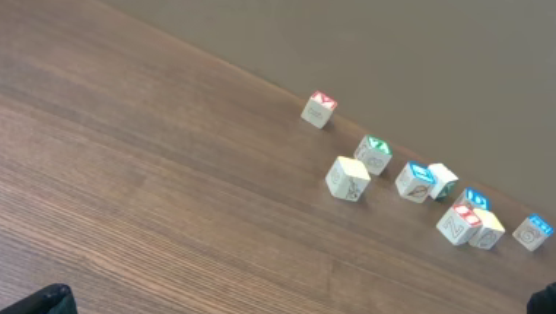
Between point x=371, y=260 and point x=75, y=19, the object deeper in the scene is point x=75, y=19.
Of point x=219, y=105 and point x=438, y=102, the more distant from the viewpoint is point x=438, y=102.
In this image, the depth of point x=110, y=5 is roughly 60 centimeters.
